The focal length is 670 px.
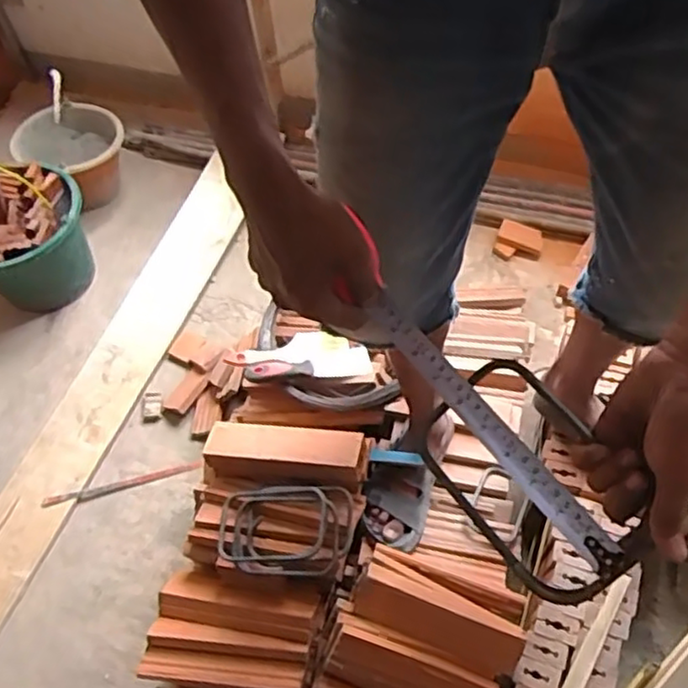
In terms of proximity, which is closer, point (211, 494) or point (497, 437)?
point (497, 437)

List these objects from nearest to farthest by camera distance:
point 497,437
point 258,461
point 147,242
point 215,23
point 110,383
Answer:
point 215,23 < point 497,437 < point 258,461 < point 110,383 < point 147,242

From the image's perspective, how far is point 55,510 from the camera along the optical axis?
4.348ft

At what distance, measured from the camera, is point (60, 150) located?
1.699 m

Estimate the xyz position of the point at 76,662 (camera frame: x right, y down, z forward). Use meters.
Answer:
(-0.463, 0.559, 1.187)

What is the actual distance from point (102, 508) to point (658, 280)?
43.45 inches

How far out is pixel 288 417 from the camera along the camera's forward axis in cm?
111.8

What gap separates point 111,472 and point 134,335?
1.029 ft

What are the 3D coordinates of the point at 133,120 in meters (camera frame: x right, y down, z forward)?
(-0.533, -0.569, 1.779)

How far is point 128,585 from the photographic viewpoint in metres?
1.267

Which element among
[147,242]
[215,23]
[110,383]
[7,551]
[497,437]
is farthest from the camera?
[147,242]

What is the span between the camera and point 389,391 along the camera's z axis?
108.2cm

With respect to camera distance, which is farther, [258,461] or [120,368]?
[120,368]

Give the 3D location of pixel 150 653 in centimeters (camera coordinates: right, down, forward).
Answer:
(-26.8, 43.4, 94.3)

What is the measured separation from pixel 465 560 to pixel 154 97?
141.7 centimetres

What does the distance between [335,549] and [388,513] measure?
6.60 inches

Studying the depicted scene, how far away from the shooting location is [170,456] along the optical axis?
1405mm

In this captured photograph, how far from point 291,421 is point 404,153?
611 mm

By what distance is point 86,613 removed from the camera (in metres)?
1.235

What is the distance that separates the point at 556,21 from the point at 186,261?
4.104ft

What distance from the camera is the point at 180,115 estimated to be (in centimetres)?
182.6

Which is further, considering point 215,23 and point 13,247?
point 13,247

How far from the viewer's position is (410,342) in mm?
503
